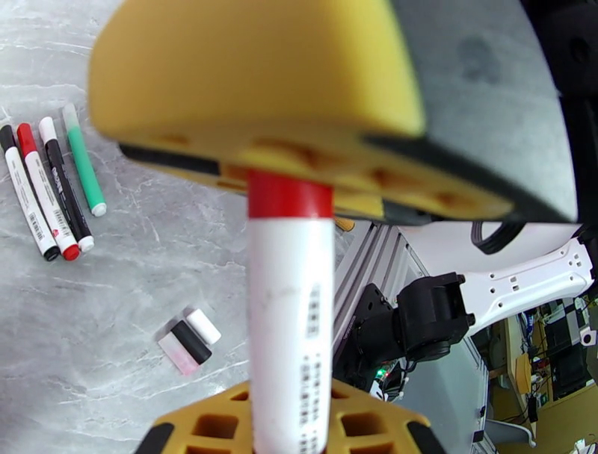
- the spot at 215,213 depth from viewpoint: 33 cm.
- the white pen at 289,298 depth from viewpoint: 5 cm.
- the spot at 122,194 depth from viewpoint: 26 cm.
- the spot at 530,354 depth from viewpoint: 156 cm.
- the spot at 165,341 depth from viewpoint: 23 cm.
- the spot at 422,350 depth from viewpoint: 29 cm.
